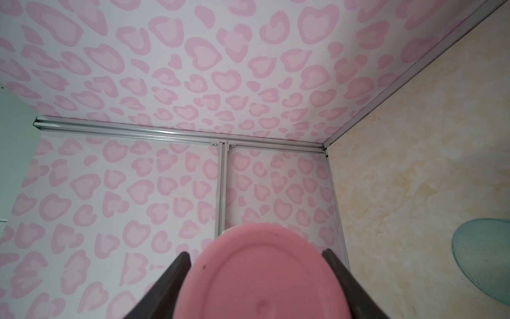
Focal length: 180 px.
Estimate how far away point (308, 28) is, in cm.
33.8
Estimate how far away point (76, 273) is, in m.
0.460
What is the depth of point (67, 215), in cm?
49.8
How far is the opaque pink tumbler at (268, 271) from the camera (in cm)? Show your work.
True size ≈ 5.6 cm
Edge pixels: (189, 271), (332, 271)
Apparent size = 332 − 189 = 143 px
Distance from the camera = focal length × true size / apparent size = 180 × 5.6 / 143 = 7.0 cm
